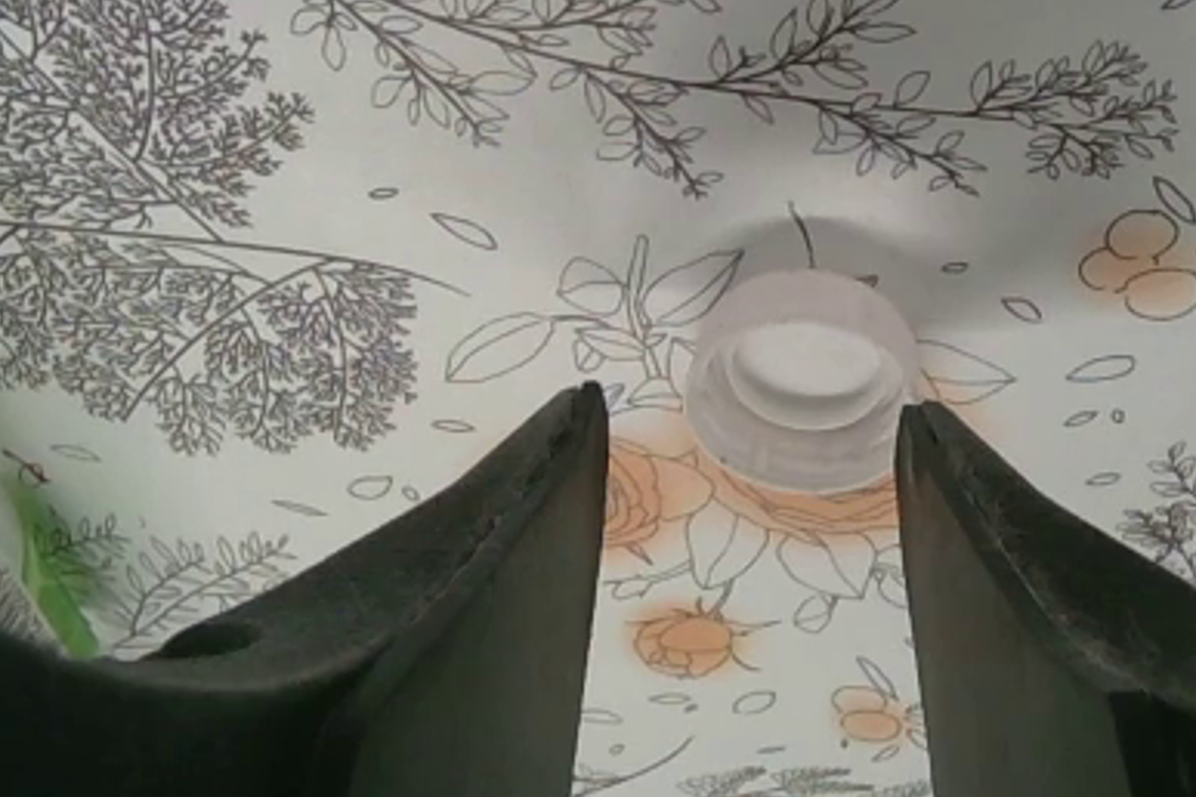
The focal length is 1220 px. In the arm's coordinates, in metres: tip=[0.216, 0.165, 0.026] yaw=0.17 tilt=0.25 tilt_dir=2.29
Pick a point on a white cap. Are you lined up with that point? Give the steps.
White cap: at (795, 384)
Spot straight below the gripper: (765, 339)
Gap right in the picture ≈ 0.004 m
Gap up in the picture ≈ -0.009 m
Picture right, in the arm's axes = (cos(yaw), sin(yaw)) = (cos(0.17), sin(0.17)) = (0.986, 0.169)
Picture up, in the arm's axes = (-sin(yaw), cos(yaw)) = (-0.169, 0.986)
Move = gap right × picture right + gap up × picture up = 0.004 × (0.986, 0.169) + (-0.009) × (-0.169, 0.986) = (0.005, -0.008) m
Target = tip + move = (0.216, 0.165) + (0.005, -0.008) = (0.221, 0.157) m
Length of the move = √(0.005² + (-0.008)²) = 0.009 m
Lined up (within 0.02 m)? 0.009 < 0.02, so yes
